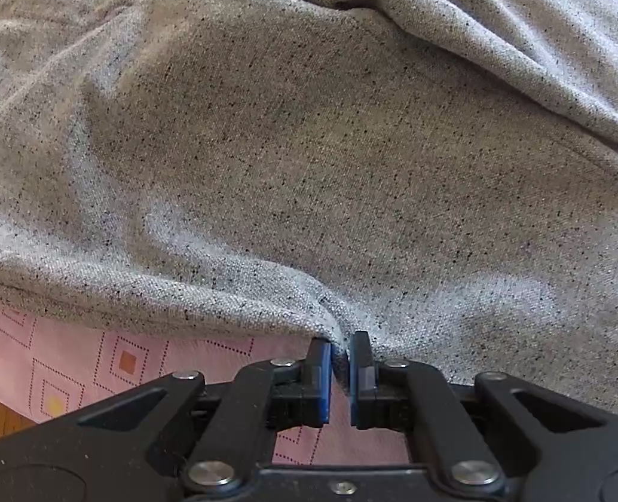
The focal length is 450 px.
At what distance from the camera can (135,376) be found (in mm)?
193

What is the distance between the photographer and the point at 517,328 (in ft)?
0.570

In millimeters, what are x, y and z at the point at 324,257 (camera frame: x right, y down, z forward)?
(6, 3, 185)

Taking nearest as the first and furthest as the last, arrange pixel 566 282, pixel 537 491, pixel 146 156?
pixel 537 491, pixel 566 282, pixel 146 156

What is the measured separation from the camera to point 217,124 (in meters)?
0.204

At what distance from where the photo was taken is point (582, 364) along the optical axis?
0.168 m

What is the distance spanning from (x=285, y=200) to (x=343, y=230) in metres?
0.028

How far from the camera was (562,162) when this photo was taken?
0.191 m

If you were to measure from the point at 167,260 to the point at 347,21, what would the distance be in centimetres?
13.8

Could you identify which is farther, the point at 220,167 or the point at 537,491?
the point at 220,167

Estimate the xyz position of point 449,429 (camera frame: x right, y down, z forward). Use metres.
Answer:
(0.024, 0.032, 0.072)

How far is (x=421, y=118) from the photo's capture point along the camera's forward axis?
0.199m

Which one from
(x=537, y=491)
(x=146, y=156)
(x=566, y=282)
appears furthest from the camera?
(x=146, y=156)

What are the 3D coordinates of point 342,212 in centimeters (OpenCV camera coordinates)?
(1.4, -1.6, 18.7)

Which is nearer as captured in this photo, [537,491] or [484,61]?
[537,491]

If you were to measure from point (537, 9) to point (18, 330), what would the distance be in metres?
0.356

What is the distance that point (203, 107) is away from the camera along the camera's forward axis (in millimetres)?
203

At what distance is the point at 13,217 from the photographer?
0.198m

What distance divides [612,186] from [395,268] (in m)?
0.126

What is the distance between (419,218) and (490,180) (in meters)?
0.042

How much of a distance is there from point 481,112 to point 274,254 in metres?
0.121

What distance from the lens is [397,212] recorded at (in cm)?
18.7
